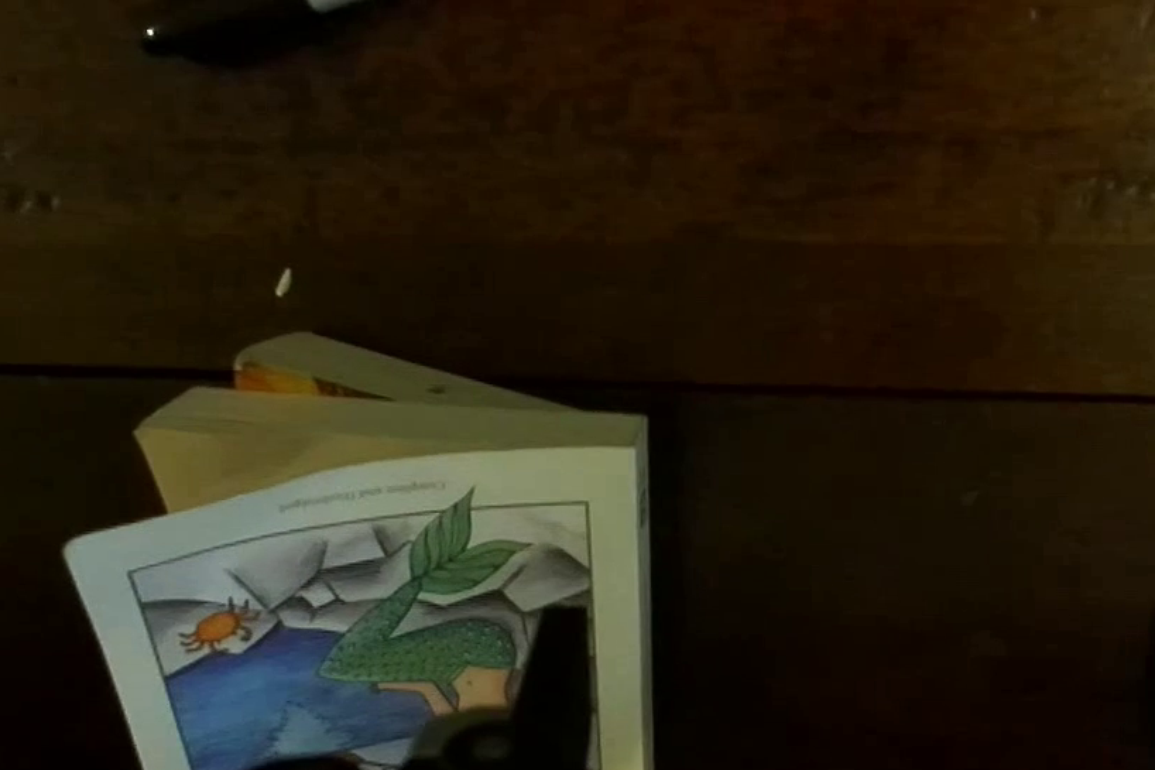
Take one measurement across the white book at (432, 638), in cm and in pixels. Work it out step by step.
Real span ≈ 12.5 cm
Edge pixels: (117, 692), (645, 603)
Apparent span = √((645 - 117)² + (692 - 603)²) = 535 px
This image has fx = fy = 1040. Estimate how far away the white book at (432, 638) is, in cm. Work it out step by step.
Depth = focal length · real span / apparent span = 1040 · 12.5 / 535 = 24.3 cm
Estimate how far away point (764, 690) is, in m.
0.334
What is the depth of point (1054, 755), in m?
0.323
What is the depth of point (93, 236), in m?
0.316
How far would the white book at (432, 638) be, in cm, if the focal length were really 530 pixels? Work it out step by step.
Depth = focal length · real span / apparent span = 530 · 12.5 / 535 = 12.4 cm
